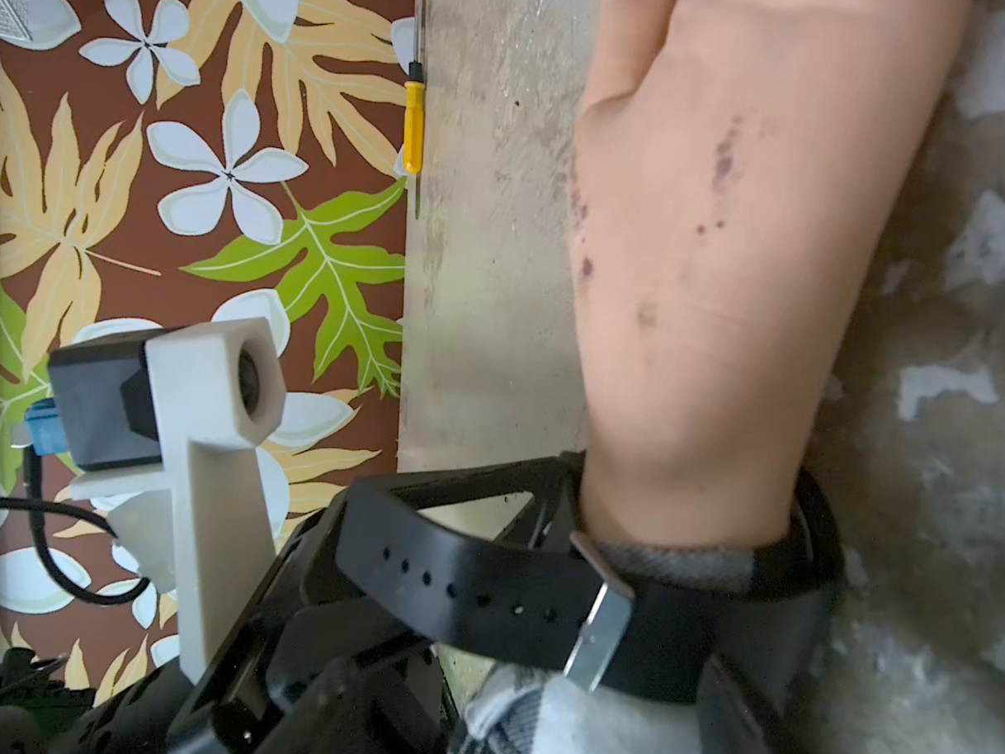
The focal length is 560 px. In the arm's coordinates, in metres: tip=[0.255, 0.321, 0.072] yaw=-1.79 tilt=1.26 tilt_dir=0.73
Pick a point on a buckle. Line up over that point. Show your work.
Buckle: pixel (608, 618)
Where the gripper would land: (629, 672)
Gap right in the picture ≈ 0.002 m
Gap up in the picture ≈ 0.010 m
Picture right, in the arm's axes = (cos(yaw), sin(yaw)) = (cos(-1.79), sin(-1.79)) = (-0.217, -0.976)
Picture up, in the arm's axes = (-sin(yaw), cos(yaw)) = (0.976, -0.217)
Move = gap right × picture right + gap up × picture up = 0.002 × (-0.217, -0.976) + 0.010 × (0.976, -0.217) = (0.009, -0.004) m
Target = tip + move = (0.255, 0.321) + (0.009, -0.004) = (0.264, 0.317) m
Length of the move = √(0.009² + (-0.004)²) = 0.010 m
Lined up already (within 0.02 m)? 0.010 < 0.02, so yes
